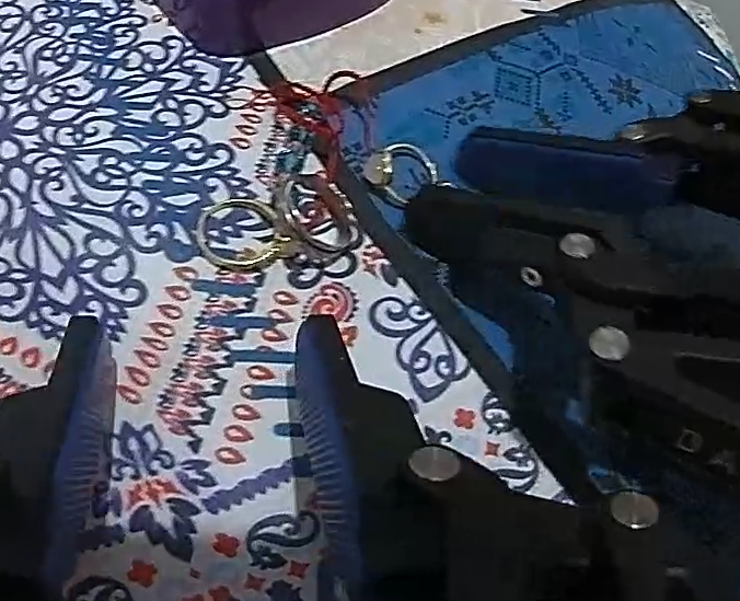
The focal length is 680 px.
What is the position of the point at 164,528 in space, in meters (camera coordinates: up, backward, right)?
(-0.043, -0.115, -0.035)

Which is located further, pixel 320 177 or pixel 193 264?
pixel 320 177

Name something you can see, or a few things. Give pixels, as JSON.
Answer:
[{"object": "gold rings", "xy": [274, 228]}]

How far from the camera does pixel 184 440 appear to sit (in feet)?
0.422

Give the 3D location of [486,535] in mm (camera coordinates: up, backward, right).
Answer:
(-28, -76, 15)

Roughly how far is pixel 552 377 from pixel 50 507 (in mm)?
113

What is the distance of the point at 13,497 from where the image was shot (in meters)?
0.073

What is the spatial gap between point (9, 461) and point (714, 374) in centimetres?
10.7

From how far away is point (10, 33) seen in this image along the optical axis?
0.545 feet

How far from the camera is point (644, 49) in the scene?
0.225 meters

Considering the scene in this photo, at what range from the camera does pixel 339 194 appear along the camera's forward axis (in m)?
0.171

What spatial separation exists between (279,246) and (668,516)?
0.110 m

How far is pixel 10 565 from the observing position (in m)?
0.064

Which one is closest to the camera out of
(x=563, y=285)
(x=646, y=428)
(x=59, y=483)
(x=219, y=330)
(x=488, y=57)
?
(x=59, y=483)

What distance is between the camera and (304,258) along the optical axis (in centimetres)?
16.0

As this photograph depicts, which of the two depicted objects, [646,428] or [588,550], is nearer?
[588,550]

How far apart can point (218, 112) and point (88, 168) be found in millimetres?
40

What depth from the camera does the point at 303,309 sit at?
0.153 metres
